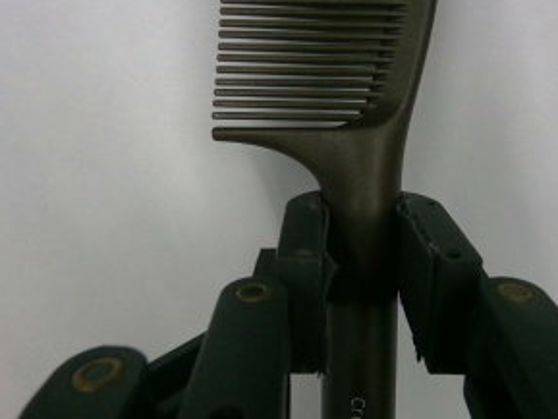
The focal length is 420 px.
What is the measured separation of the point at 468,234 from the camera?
0.13 meters

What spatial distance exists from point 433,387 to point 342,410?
0.07 m

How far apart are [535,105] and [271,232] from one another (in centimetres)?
9.5

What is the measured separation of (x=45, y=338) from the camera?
131mm

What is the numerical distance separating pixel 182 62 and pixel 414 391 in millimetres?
126

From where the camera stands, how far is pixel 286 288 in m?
0.07

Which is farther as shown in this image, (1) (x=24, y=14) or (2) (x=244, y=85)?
(1) (x=24, y=14)

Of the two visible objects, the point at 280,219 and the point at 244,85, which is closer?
the point at 244,85

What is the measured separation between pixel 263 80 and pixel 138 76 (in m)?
0.06

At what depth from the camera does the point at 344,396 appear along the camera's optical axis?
3.35 inches

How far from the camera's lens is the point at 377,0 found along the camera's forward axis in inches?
2.99

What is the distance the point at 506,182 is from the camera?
0.13m

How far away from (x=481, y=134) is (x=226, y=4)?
0.09 meters

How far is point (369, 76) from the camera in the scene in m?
0.08

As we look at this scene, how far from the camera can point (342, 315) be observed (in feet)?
0.28

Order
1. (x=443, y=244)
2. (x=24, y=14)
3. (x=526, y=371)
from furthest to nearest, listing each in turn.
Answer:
(x=24, y=14), (x=443, y=244), (x=526, y=371)

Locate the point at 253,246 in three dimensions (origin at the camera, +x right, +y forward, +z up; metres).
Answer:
(-0.007, 0.130, -0.011)

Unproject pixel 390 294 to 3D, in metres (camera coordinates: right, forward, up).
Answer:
(0.024, 0.086, -0.018)

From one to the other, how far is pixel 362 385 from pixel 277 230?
0.06m

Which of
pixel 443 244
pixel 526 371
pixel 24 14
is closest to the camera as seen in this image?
pixel 526 371

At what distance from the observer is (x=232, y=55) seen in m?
0.08

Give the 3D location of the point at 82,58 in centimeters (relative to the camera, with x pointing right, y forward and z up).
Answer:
(-5.5, 12.4, 4.3)

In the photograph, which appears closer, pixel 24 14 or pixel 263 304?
pixel 263 304
